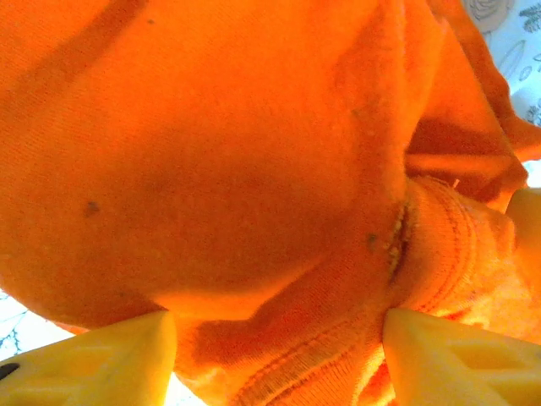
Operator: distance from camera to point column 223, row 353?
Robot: 82 mm.
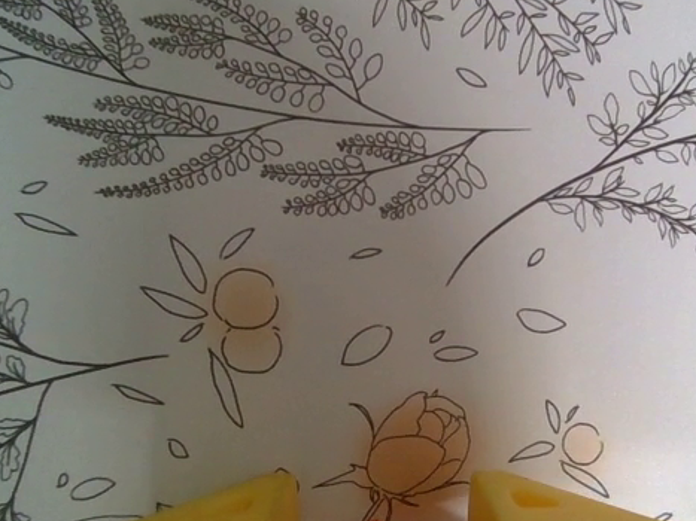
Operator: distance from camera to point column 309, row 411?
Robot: 96 mm.
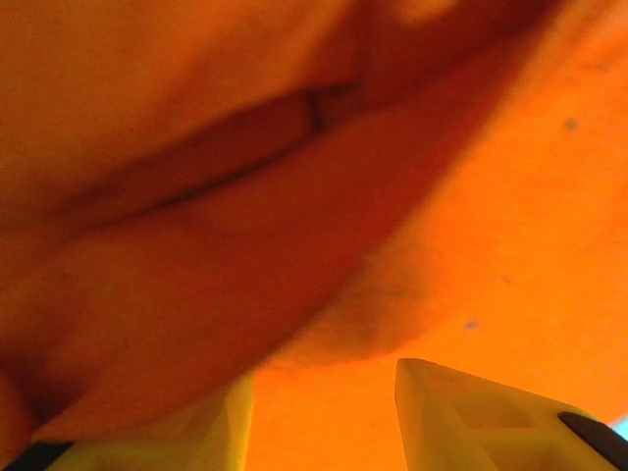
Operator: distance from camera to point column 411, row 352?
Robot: 107 mm.
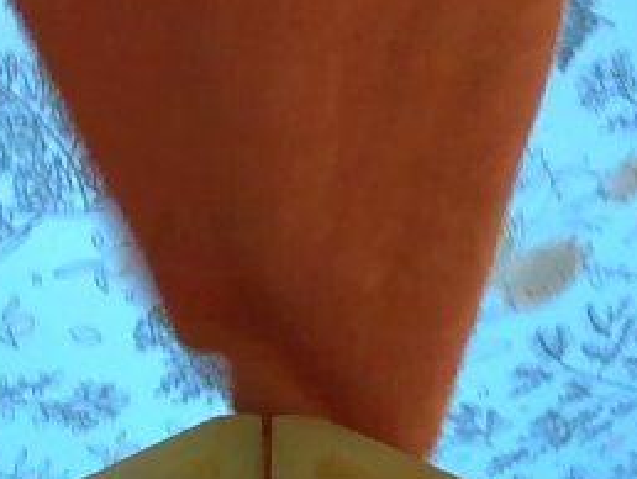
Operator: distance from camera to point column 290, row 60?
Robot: 144 mm.
